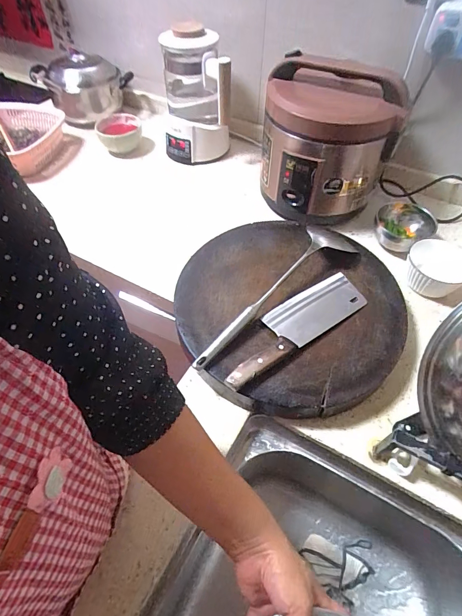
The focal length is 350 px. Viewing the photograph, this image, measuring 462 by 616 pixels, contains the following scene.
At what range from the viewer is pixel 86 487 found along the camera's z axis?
0.923ft

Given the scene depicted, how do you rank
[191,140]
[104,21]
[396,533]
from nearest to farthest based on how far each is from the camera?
[396,533] < [191,140] < [104,21]

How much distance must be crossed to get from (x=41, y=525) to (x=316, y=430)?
14.96 inches

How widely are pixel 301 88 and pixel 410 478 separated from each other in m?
0.69

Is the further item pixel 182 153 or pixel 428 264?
pixel 182 153

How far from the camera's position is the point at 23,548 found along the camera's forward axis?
8.67 inches

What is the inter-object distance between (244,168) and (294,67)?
10.85 inches

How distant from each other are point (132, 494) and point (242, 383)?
20.0cm

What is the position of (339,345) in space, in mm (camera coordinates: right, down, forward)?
(170, 59, 555)

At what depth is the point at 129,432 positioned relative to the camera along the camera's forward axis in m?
0.33

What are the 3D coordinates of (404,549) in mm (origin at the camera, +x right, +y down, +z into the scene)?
(287, 400, 585)

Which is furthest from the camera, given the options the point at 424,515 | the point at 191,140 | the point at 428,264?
the point at 191,140

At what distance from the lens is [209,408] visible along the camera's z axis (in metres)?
0.55

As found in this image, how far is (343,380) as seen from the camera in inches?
20.28

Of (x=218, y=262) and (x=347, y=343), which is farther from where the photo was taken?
(x=218, y=262)

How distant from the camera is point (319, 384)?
20.10 inches

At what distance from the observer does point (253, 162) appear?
0.88 metres

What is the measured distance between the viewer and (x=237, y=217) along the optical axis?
1022 millimetres

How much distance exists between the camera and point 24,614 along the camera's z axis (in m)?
0.24

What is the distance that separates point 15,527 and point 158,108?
106.1 centimetres

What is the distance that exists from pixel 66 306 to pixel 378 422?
0.47 metres

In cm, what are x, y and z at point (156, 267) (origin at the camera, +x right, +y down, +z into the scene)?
(-24.9, -13.7, 119.1)

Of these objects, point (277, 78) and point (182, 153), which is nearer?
point (277, 78)
